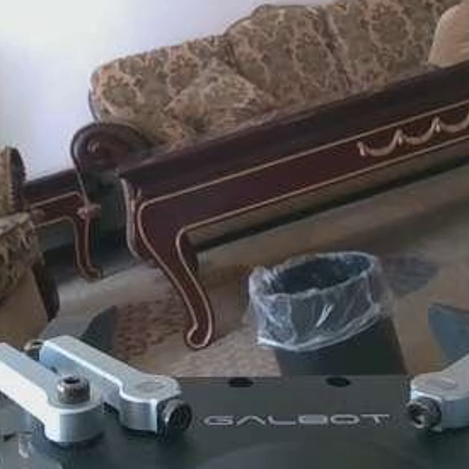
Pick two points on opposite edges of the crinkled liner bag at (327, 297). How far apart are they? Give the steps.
Real size ≈ 21.7 cm
Edge pixels: (257, 317), (385, 281)
Size in pixels = sqrt((385 - 257)^2 + (317 - 281)^2) = 133 px
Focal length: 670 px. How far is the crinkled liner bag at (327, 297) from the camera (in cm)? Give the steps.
Depth = focal length * real size / size in pixels = 670 * 21.7 / 133 = 109.3 cm
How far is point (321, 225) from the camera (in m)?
2.71
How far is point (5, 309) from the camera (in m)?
1.79
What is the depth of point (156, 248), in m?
1.71
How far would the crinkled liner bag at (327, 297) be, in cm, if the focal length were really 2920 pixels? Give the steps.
Depth = focal length * real size / size in pixels = 2920 * 21.7 / 133 = 476.4 cm
